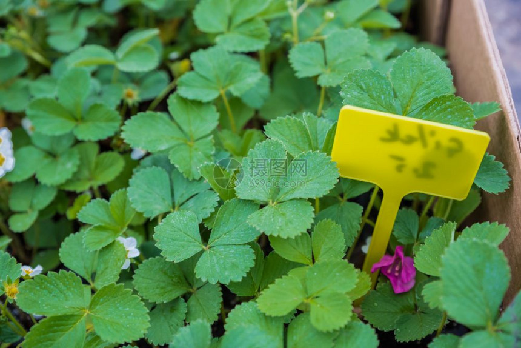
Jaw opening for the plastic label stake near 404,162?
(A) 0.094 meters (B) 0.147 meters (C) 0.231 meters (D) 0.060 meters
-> A
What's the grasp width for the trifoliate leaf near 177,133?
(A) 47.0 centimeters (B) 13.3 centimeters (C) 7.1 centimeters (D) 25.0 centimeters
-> C
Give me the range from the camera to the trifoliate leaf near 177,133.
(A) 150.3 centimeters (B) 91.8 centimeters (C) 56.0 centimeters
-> C
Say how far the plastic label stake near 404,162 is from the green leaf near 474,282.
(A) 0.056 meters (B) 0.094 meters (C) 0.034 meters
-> B
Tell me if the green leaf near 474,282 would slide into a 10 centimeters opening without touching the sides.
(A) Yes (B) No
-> A
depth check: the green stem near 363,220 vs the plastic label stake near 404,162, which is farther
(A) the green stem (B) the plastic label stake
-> A
